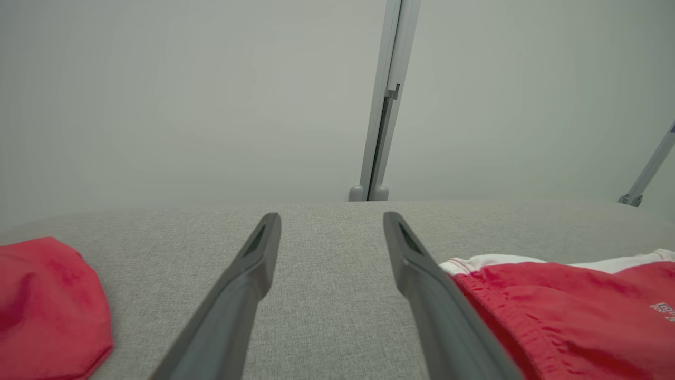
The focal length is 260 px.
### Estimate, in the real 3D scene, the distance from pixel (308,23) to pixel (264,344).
Approx. 56.3 cm

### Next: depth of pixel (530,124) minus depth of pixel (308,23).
Approx. 20.4 cm

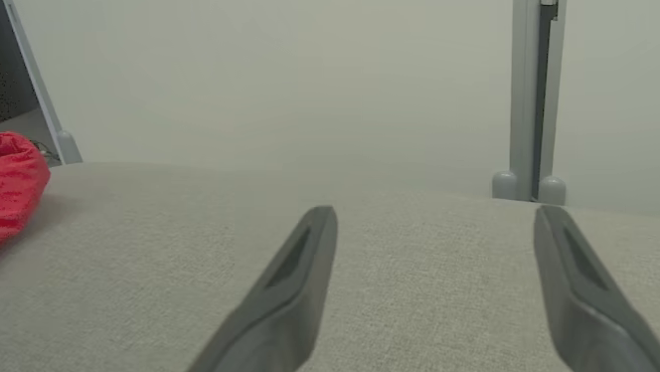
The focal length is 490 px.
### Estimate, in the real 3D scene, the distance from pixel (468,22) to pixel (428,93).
Approx. 12.4 cm

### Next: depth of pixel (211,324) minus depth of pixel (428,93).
Approx. -41.5 cm

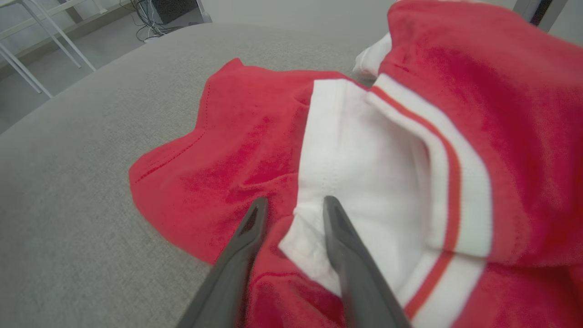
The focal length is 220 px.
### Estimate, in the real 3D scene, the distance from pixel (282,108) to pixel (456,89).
Approx. 9.1 cm

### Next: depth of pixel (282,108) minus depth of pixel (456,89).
Approx. 5.1 cm

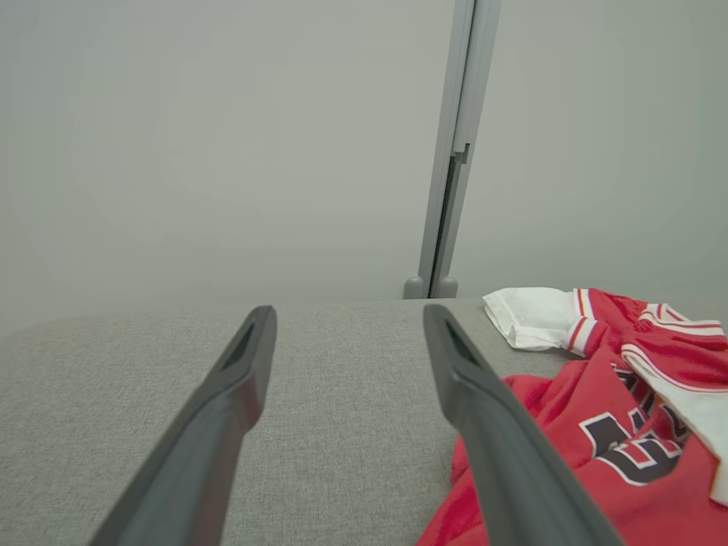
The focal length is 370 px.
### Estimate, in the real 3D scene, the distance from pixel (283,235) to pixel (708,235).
Approx. 92.9 cm

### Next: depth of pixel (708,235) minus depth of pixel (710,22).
Approx. 19.7 cm

